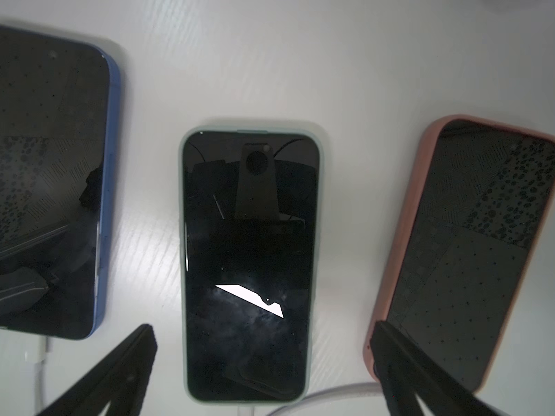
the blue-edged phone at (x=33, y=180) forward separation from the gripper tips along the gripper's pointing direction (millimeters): 49
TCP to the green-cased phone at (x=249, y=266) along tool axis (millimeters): 38
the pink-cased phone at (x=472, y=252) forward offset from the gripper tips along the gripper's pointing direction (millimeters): 44
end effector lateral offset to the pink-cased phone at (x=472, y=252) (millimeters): 118 to the right
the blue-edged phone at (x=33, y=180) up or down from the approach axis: up
